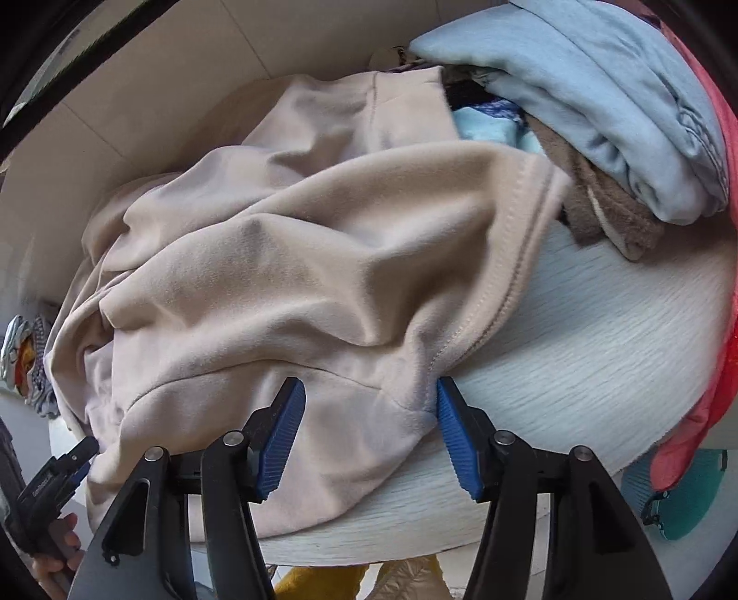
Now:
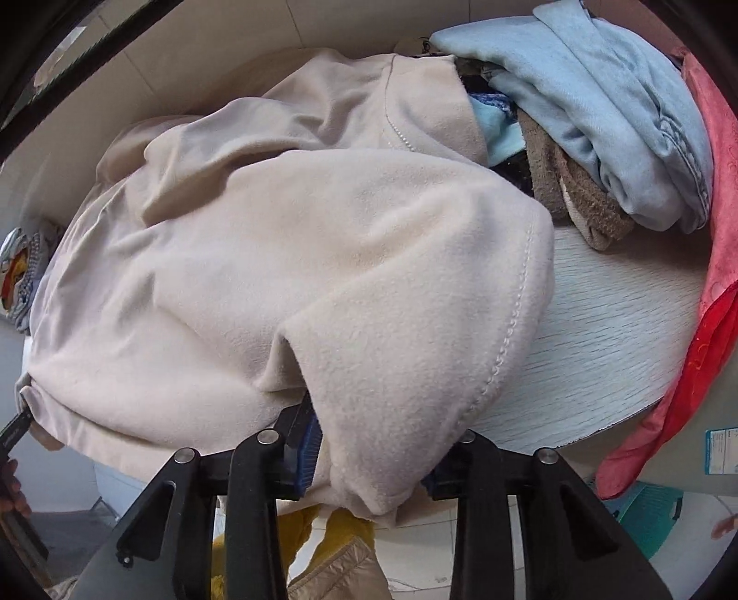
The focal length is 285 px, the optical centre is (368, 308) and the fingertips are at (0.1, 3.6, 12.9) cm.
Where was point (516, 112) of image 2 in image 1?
[526, 119]
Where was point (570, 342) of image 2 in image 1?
[624, 367]
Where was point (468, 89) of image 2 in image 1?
[469, 100]
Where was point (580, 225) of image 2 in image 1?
[615, 239]
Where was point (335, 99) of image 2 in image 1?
[320, 134]
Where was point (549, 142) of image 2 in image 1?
[572, 152]
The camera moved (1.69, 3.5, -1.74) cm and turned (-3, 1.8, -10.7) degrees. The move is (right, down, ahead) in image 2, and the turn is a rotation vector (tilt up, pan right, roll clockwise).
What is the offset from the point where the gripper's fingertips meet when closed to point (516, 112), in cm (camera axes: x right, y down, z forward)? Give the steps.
Same point in image 1: (526, 119)
Lens distortion: too large to triangulate
Depth ~ 16.7 cm
Right of the camera ~ 12.1 cm
Down from the camera ~ -15.9 cm
From the fingertips = (right, down, depth) - fingertips = (12.1, -15.9, 16.7) - (0.1, 3.6, 12.9) = (12.0, -19.5, 3.8) cm
Between the fingers? no
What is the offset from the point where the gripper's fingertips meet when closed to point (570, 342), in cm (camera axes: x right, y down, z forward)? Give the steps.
Same point in image 1: (624, 367)
Lens distortion: too large to triangulate
Depth ~ 13.7 cm
Right of the camera ~ 12.0 cm
Down from the camera ~ 2.1 cm
From the fingertips = (right, down, depth) - fingertips = (12.0, 2.1, 13.7) - (0.1, 3.6, 12.9) = (11.9, -1.5, 0.8) cm
Between the fingers? no
